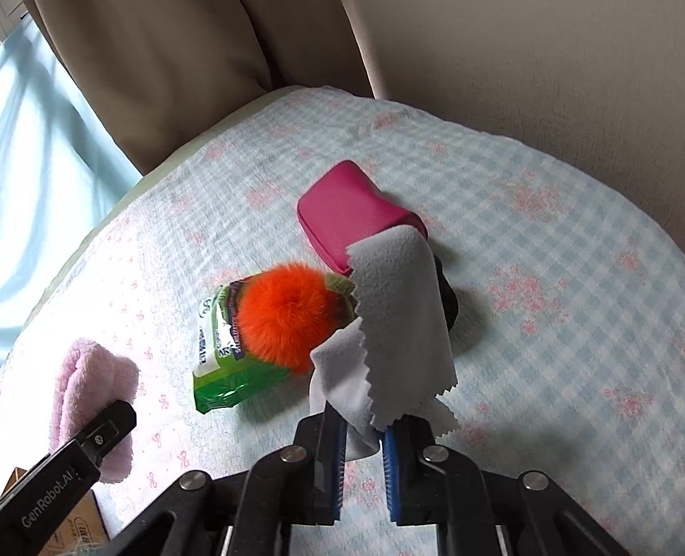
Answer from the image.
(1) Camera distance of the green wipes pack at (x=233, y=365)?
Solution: approximately 19.8 cm
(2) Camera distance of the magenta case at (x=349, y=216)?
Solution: approximately 23.9 cm
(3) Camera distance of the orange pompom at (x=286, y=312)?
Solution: approximately 19.7 cm
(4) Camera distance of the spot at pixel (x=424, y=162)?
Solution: approximately 31.1 cm
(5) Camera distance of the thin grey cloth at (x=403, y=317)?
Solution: approximately 8.5 cm
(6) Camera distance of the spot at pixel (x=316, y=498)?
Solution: approximately 6.0 cm
